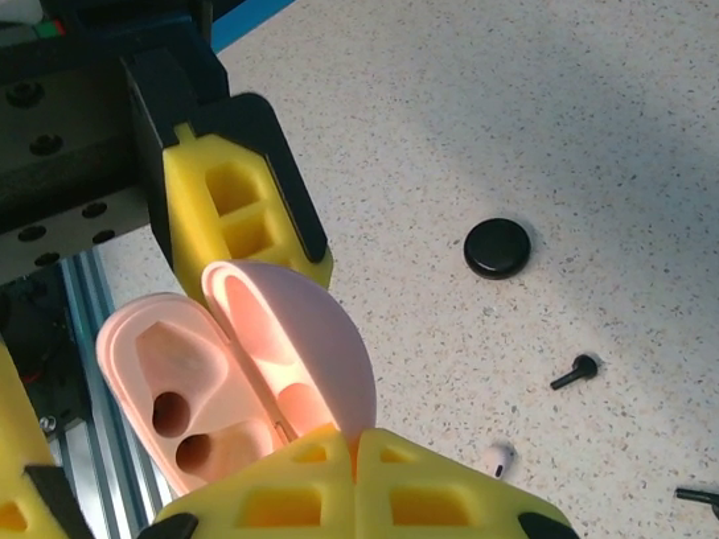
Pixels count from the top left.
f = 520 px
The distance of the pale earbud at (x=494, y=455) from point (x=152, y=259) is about 36.2 centimetres.
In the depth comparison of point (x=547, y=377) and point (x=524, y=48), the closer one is point (x=547, y=377).
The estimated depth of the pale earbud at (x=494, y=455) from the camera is 34.1 centimetres.
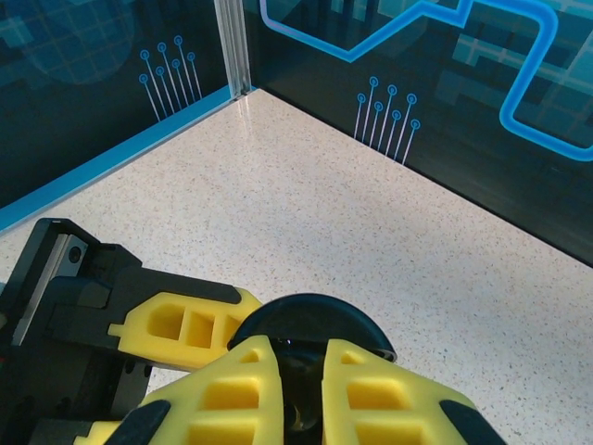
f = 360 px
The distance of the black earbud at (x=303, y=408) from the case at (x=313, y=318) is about 2.4 centimetres.
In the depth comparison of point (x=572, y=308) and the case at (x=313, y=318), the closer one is the case at (x=313, y=318).
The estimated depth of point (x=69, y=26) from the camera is 54.9 centimetres.
